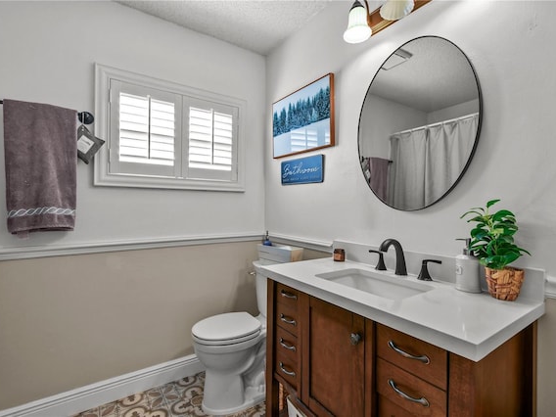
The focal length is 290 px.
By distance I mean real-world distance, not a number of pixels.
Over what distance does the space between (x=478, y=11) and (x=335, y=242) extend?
1322mm

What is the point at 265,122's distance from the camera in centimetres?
259

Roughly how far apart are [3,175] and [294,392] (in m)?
1.97

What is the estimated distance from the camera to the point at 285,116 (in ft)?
7.52

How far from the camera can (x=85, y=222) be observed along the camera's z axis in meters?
1.84

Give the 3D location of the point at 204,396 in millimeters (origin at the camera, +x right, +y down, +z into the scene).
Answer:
(-474, 1206, 1822)

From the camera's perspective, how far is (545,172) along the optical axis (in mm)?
1036

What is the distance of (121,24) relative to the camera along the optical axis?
1952 millimetres

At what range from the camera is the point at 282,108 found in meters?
2.33

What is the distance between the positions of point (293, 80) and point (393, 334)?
1.94 m

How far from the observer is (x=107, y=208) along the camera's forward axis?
1906mm

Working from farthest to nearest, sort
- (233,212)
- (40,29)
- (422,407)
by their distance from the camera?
(233,212), (40,29), (422,407)

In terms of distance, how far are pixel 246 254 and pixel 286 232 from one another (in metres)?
0.43

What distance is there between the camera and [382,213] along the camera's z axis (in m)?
1.60

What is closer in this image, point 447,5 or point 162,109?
point 447,5

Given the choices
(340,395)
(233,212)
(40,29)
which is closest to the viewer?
(340,395)

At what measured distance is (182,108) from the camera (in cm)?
217

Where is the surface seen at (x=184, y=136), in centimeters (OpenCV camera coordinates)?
(-72, -55, 218)

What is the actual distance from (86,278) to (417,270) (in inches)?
78.1

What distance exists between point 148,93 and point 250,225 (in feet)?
4.22

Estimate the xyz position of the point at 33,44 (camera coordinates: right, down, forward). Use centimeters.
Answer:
(-145, -97, 169)

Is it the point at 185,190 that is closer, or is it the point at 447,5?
the point at 447,5

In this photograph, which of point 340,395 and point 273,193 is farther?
point 273,193
